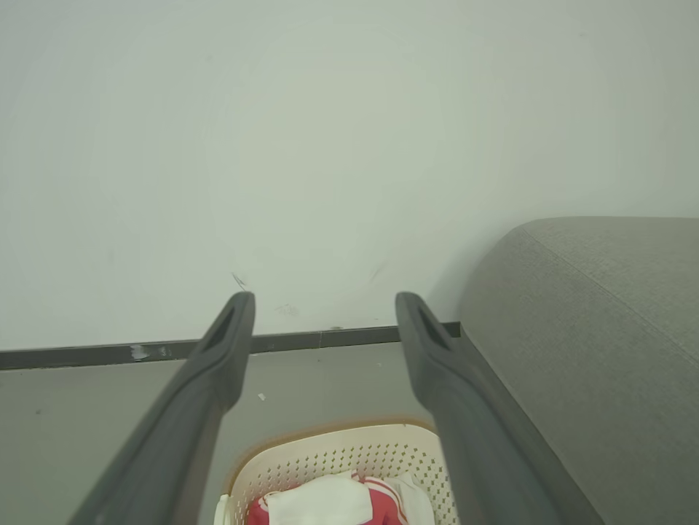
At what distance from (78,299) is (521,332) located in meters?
0.688

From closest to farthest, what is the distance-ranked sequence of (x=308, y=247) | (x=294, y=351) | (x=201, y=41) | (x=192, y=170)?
(x=201, y=41) < (x=192, y=170) < (x=308, y=247) < (x=294, y=351)

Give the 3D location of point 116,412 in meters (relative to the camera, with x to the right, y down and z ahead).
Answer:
(-0.363, 0.235, 0.538)

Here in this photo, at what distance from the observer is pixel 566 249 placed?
0.511m

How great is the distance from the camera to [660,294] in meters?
0.414

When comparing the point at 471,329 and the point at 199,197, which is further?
the point at 471,329

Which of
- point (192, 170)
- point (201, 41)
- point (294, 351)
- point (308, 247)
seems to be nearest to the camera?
point (201, 41)

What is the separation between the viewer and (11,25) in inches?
13.50

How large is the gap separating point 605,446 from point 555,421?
0.069 m

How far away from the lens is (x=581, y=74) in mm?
522

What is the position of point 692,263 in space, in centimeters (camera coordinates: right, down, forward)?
(43.4, 0.2, 45.4)

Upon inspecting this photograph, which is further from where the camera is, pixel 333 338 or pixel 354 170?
pixel 333 338

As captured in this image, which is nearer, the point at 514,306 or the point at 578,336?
the point at 578,336

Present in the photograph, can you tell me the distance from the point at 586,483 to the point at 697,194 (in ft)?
2.128

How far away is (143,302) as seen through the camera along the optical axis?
0.580m

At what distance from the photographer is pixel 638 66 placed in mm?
534

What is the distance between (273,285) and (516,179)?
17.78 inches

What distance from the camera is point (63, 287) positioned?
1.735 feet

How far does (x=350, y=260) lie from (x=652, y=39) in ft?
1.853

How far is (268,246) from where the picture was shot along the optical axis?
0.576 meters

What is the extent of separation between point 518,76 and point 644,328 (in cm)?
36.3

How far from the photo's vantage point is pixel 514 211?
64.6cm

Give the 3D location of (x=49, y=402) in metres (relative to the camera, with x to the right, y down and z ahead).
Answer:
(-0.471, 0.222, 0.529)
